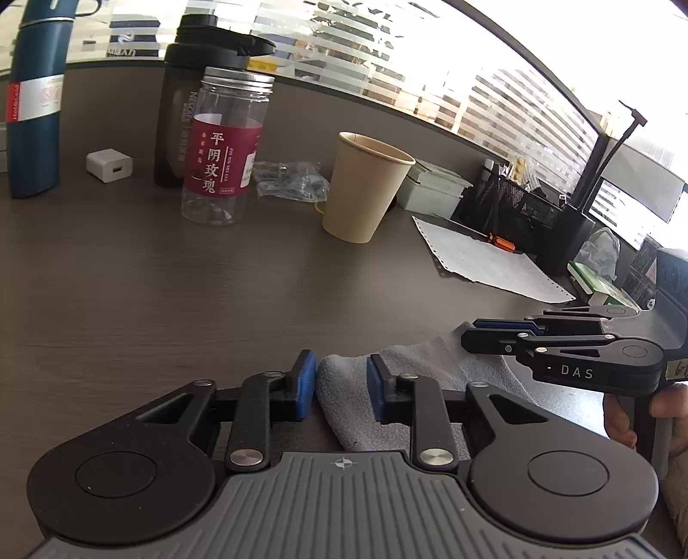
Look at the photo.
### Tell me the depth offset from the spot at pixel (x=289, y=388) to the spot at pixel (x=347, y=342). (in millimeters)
96 mm.

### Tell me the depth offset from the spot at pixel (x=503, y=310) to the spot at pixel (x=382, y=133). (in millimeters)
121 mm.

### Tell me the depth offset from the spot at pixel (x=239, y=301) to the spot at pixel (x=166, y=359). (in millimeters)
-54 mm.

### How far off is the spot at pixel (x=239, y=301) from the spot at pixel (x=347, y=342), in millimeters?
73 mm.

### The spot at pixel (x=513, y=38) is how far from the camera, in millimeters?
356 mm.

